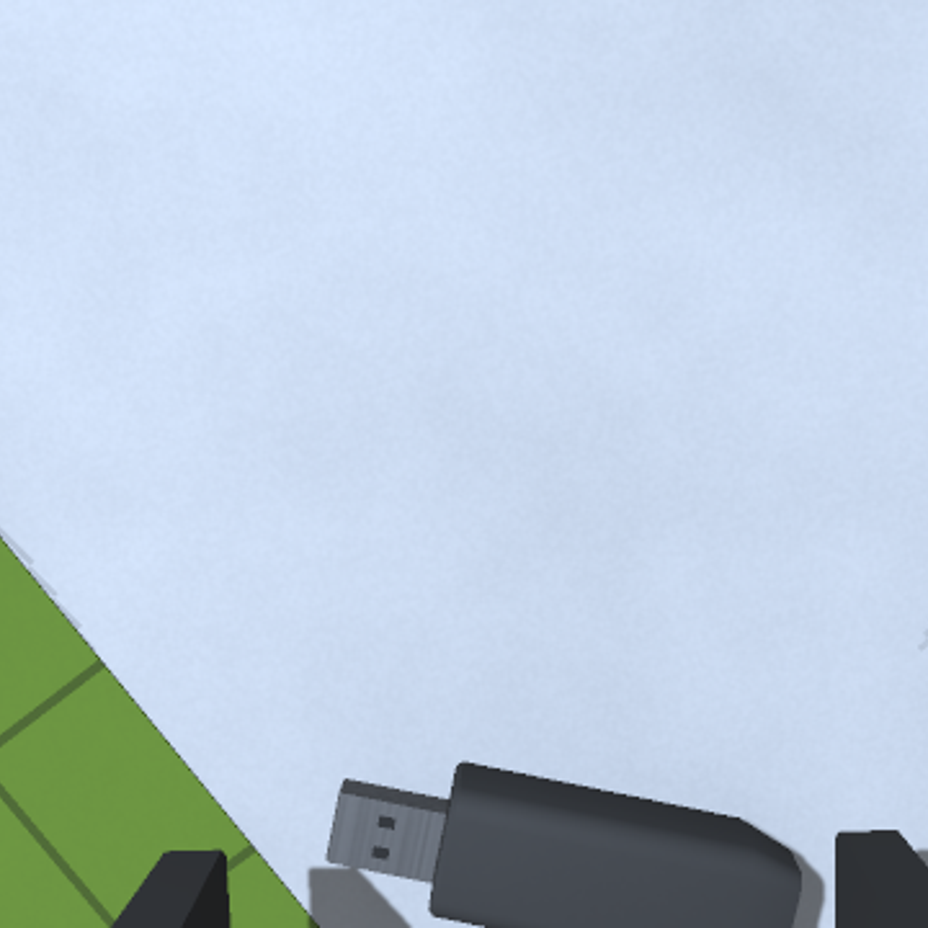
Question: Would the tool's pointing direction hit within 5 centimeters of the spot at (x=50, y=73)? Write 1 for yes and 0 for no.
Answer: 0

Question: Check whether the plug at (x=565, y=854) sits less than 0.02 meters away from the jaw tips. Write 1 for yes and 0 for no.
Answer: 1

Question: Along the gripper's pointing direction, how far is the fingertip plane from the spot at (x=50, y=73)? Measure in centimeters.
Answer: Around 2.3 centimeters forward.

